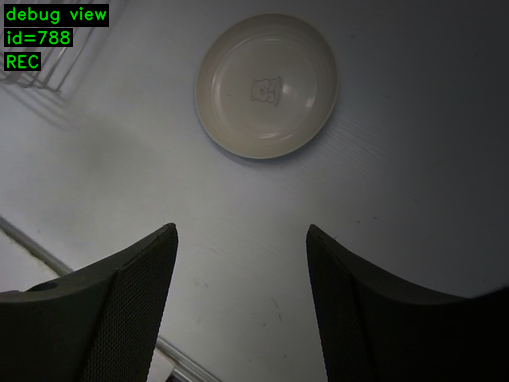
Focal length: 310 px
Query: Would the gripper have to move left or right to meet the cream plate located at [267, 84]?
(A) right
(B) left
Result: (A) right
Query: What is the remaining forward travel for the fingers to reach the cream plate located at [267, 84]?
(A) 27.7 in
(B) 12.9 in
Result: (B) 12.9 in
